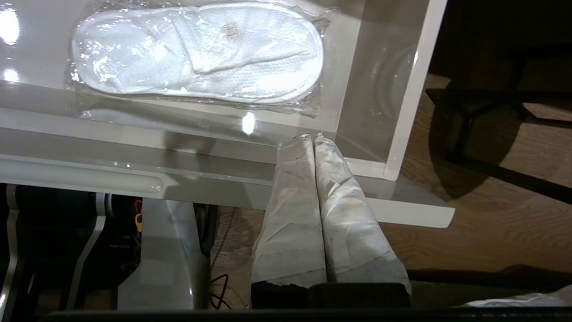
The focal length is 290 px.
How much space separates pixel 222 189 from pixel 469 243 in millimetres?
1115

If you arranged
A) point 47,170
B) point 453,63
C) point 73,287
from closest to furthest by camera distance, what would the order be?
point 47,170 → point 73,287 → point 453,63

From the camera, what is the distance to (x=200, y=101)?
13.87 inches

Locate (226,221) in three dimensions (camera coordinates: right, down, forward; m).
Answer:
(-0.186, 0.182, 0.880)

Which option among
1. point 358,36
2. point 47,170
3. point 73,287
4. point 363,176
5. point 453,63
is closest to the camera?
point 47,170

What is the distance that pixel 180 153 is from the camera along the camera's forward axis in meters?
0.22

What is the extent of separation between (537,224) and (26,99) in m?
1.44

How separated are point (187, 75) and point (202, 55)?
28mm

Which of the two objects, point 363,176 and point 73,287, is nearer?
point 363,176

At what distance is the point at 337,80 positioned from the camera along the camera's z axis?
38.5cm

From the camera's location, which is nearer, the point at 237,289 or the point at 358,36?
the point at 358,36

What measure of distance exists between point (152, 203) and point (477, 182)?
3.228 ft

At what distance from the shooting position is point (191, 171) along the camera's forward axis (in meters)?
0.19

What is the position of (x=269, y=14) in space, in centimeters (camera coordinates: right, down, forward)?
(-2.0, -16.6, 32.2)

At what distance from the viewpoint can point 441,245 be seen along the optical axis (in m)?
1.00

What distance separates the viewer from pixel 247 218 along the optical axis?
889 millimetres

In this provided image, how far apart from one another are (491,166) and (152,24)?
0.83 meters

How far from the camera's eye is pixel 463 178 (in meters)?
0.94

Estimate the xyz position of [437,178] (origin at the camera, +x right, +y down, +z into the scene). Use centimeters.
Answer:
(48.7, 5.5, 92.4)

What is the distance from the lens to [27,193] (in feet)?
1.75

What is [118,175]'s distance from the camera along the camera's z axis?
0.18m

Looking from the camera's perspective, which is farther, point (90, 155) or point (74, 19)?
point (74, 19)

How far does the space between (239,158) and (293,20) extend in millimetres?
185
